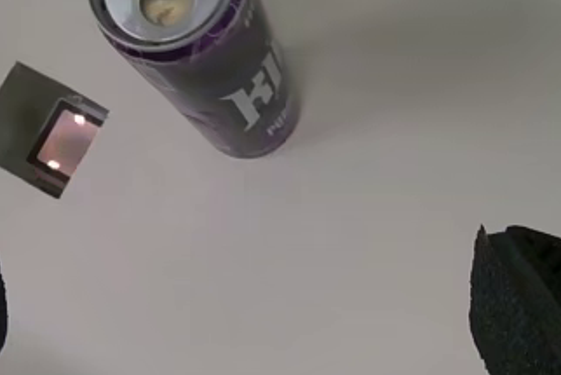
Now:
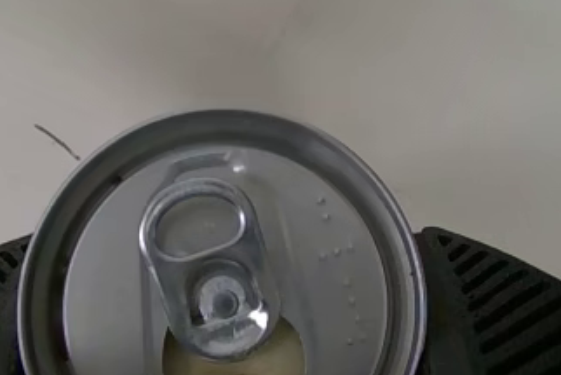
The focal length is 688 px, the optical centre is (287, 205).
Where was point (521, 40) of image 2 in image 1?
out of view
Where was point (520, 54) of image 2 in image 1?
out of view
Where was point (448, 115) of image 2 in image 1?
out of view
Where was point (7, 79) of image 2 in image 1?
out of view
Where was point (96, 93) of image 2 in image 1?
out of view
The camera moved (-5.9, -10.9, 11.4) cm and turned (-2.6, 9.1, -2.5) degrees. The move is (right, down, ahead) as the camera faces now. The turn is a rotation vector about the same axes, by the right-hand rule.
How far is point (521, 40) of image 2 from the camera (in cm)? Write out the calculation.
In image 1: out of view, so can't triangulate
Estimated depth ≈ 27.1 cm
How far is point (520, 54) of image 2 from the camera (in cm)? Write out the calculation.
In image 1: out of view, so can't triangulate
Estimated depth ≈ 27.0 cm
